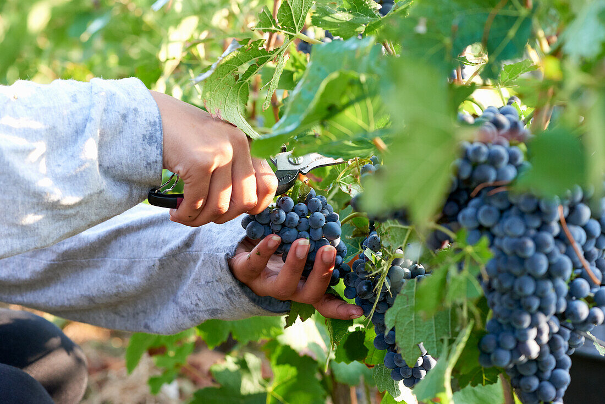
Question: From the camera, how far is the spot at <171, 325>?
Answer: 35.9 in.

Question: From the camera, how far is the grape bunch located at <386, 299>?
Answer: 27.1 in.

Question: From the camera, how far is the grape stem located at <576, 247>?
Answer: 20.3 in.

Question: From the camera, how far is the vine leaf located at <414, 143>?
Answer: 18.6 in.

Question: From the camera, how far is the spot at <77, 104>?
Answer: 27.7 in.

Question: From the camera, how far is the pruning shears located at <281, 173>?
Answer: 29.9 in.

